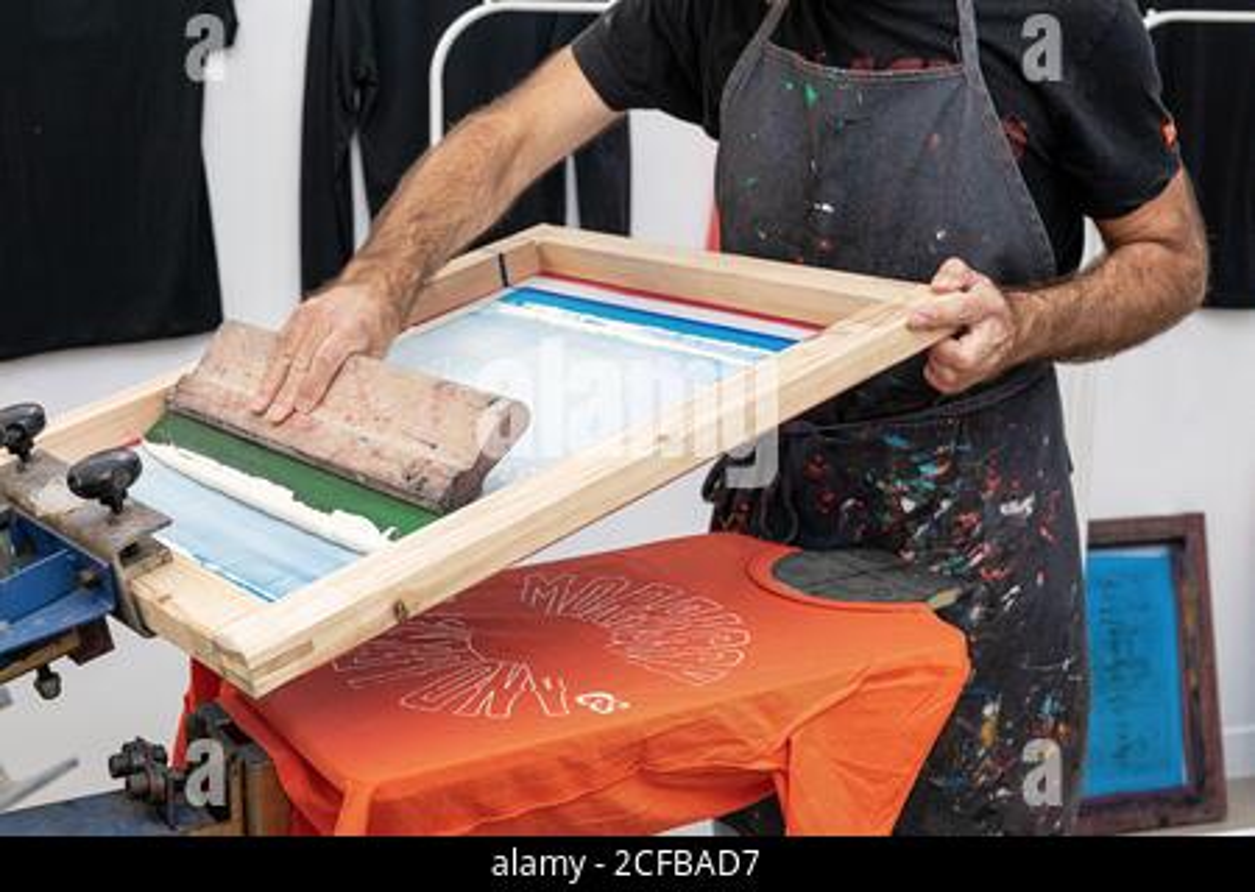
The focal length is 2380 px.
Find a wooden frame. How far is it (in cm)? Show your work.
Position in the image: (545, 494)
Edges: (151, 620), (913, 285)
Size in pixels = √((913 − 151)² + (620 − 285)²) = 832 px
Physical size ≈ 70.7 cm
Distance = focal length × physical size ÷ size in pixels = 2380 × 70.7 ÷ 832 = 202.2 cm
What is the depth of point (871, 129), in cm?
249.5
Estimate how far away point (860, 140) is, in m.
2.51
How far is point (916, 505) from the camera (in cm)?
251.7
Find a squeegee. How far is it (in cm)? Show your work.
Position in the image: (338, 444)
Edges: (154, 425), (500, 458)
Size in pixels = √((500 − 154)² + (458 − 425)²) = 348 px
Physical size ≈ 31.7 cm
Distance = focal length × physical size ÷ size in pixels = 2380 × 31.7 ÷ 348 = 216.8 cm
